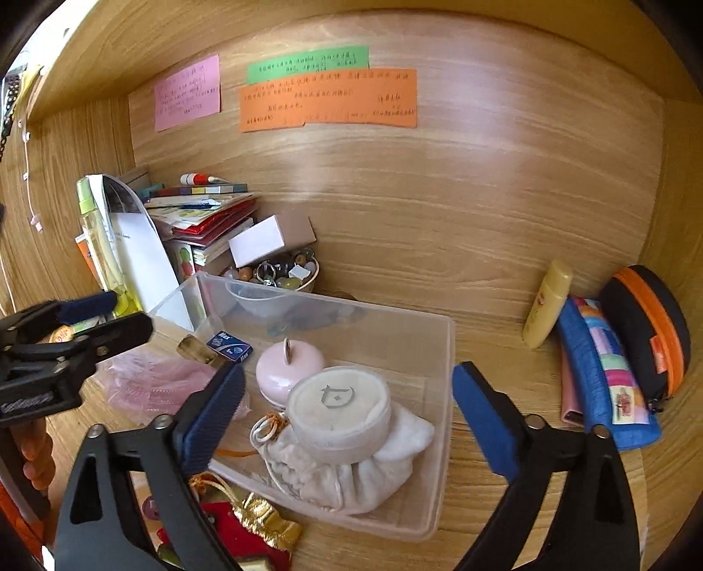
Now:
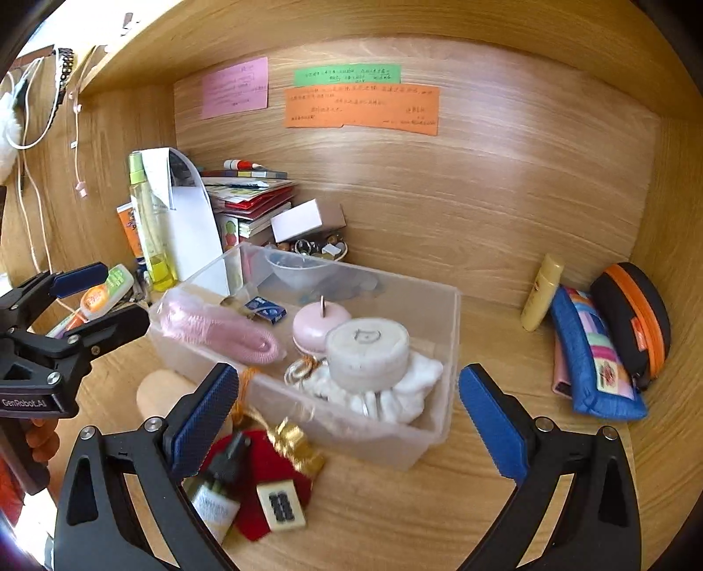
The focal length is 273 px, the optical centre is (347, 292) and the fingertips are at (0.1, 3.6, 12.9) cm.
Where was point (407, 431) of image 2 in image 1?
[389, 528]
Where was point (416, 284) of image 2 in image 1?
[400, 314]
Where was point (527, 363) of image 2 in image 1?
[531, 388]
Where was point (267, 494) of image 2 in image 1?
out of view
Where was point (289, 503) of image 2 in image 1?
out of view
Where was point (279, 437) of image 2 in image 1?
[246, 513]
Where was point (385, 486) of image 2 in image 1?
[371, 554]
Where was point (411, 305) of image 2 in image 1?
[395, 335]
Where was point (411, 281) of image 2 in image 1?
[394, 311]
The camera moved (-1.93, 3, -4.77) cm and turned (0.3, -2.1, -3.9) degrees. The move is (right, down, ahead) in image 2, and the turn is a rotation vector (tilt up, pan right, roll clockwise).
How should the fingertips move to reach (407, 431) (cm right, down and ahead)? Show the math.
In image 1: (389, 528)
Lens distortion: too large to triangulate
Estimated depth ≈ 13.2 cm
Right of the camera ≈ 3.3 cm
Down from the camera ≈ 7.5 cm
Offset = (right, down, depth) - fingertips = (3.3, 7.5, 13.2) - (0.1, 3.6, 12.9) = (3.2, 3.9, 0.3) cm
Between the fingers? no
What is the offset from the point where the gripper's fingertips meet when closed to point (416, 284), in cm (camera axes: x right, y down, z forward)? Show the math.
In image 1: (400, 314)
Lens distortion: small
Corrected for the turn = (400, 314) rotated by (-0.3, 2.1, 3.9) degrees = (409, 320)
Shift in y = 320 - 284 = 36 px
Pixels from centre = 320 - 292 = 28 px
Depth = (focal length · move down - pixels from centre · move ahead) / shift = (273 · 3 - 28 · (-4.77)) / 36 = (819 - (-133.56)) / 36 = 952.56 / 36 = 26.5 cm
Right of the camera = (x - centre x) · depth / focal length = (416 - 347) · 26.5 / 273 = 6.7 cm
Down from the camera = (y - centre y) · depth / focal length = (284 - 292) · 26.5 / 273 = -0.8 cm
Offset = (right, down, depth) - fingertips = (6.7, -0.8, 26.5) - (0.1, 3.6, 12.9) = (6.6, -4.4, 13.6) cm
Between the fingers? no
